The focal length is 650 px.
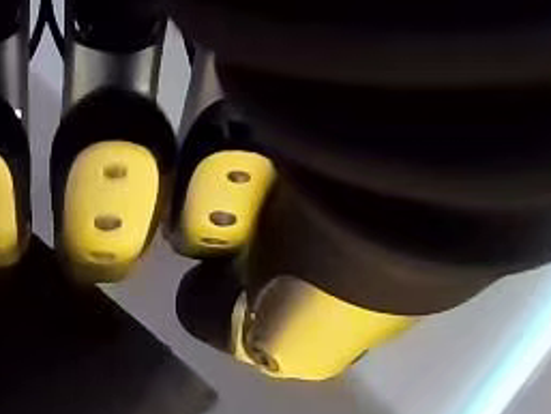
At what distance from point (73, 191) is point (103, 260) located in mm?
17

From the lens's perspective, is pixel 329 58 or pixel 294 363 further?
pixel 294 363

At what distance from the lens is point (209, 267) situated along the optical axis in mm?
117

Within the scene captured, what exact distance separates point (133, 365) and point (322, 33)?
85 millimetres

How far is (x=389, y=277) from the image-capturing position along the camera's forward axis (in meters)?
0.09

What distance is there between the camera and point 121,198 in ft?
0.32

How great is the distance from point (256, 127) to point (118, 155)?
2.7 centimetres

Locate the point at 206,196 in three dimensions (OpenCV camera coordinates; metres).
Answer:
(-0.011, -0.002, 0.101)

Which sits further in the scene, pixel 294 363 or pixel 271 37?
pixel 294 363

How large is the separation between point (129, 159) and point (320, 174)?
31 mm

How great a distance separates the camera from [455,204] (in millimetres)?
74

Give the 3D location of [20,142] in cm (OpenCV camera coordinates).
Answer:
(-3.8, -1.0, 9.4)

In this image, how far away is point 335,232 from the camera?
8.3cm

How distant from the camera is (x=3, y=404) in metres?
0.11

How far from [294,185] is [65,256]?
45 mm

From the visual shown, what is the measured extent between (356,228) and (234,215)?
2.9cm

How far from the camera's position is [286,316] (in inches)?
4.04

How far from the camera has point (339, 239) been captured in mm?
85

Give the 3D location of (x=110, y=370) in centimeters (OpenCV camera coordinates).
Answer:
(-3.2, 3.2, 12.1)

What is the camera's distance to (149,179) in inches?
3.77
